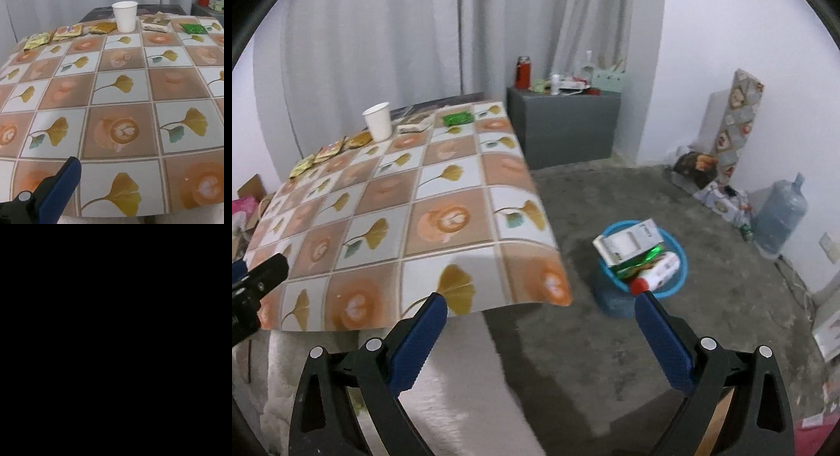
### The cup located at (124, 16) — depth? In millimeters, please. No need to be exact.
I'd estimate 447 mm.

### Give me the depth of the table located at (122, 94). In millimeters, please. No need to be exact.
Roughly 298 mm from the viewpoint.

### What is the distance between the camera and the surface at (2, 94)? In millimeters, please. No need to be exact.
Looks like 367 mm.

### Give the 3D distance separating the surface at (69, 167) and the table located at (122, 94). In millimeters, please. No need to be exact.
Close to 210 mm.

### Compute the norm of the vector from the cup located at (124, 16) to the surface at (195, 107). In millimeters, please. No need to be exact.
Best guess: 337 mm.

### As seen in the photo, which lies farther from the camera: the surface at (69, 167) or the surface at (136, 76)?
It's the surface at (136, 76).

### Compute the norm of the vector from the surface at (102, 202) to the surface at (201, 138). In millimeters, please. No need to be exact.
Just about 145 mm.

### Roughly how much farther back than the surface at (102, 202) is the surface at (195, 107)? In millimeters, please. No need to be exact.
Just about 70 mm.

